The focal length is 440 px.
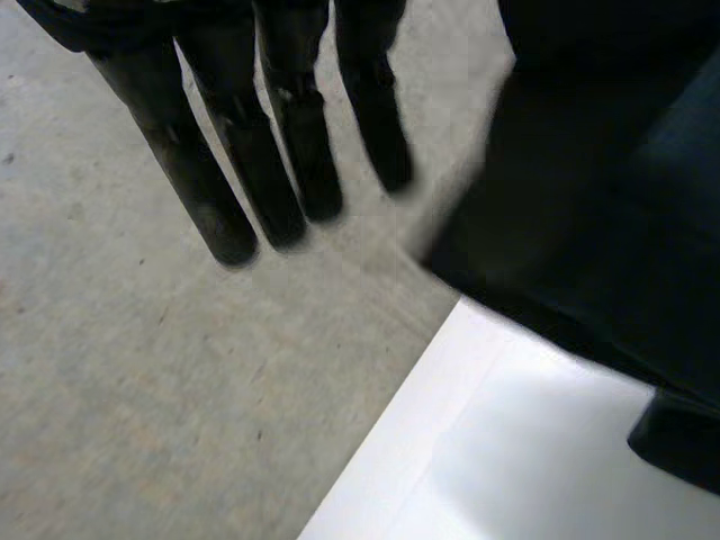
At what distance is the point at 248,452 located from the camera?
47.9cm

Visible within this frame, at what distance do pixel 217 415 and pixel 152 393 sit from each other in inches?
2.83

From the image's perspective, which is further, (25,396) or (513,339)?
(25,396)

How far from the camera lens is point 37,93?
475 millimetres

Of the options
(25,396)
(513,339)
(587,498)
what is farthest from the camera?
(25,396)

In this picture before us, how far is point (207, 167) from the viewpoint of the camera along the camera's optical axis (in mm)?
132

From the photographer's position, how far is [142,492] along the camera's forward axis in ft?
1.483

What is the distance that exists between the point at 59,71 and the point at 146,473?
445 millimetres

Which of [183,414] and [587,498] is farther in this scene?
[183,414]

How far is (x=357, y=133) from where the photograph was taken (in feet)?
1.807

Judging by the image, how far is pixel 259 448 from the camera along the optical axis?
1.582 ft

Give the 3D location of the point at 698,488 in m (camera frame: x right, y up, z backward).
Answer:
(0.127, -0.081, -0.165)

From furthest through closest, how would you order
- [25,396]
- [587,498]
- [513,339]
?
[25,396] → [513,339] → [587,498]

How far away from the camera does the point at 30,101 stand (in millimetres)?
472

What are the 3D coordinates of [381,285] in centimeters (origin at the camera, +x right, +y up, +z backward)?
(2.5, -1.4, -53.5)

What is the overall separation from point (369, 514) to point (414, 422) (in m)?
0.090

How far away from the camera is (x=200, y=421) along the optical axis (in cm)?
47.2

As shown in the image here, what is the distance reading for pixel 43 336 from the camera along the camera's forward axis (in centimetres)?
44.9

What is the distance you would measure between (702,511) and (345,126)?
495 mm

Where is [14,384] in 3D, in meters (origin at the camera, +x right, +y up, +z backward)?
(-0.347, -0.111, -0.438)

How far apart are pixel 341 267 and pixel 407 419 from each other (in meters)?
0.189

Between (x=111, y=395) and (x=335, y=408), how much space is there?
0.778 ft

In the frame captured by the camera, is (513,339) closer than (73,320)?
Yes
